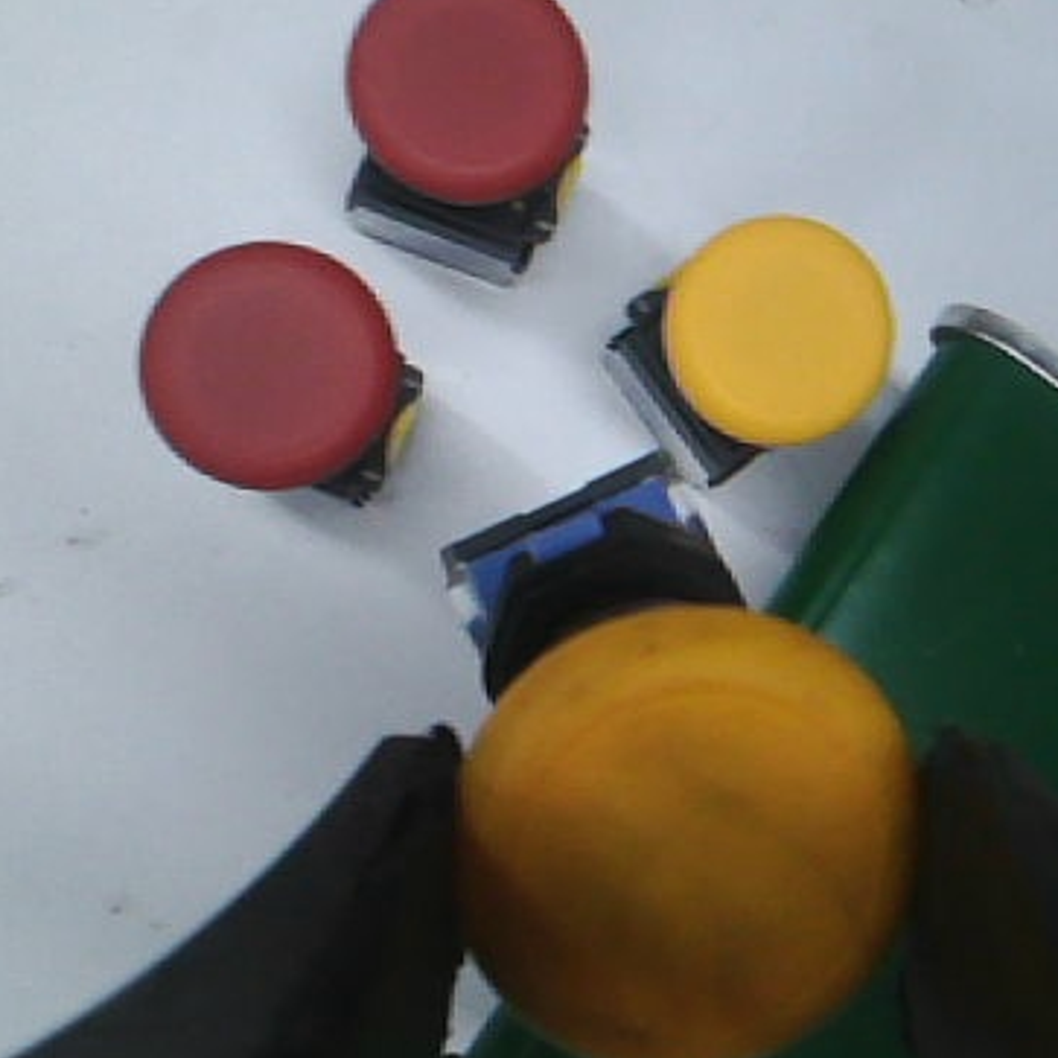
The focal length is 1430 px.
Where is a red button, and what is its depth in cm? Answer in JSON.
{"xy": [467, 65], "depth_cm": 22.8}
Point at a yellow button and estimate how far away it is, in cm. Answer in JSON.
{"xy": [689, 800], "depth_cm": 11.1}
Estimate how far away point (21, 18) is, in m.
0.29
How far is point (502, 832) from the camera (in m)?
0.11
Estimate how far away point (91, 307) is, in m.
0.29
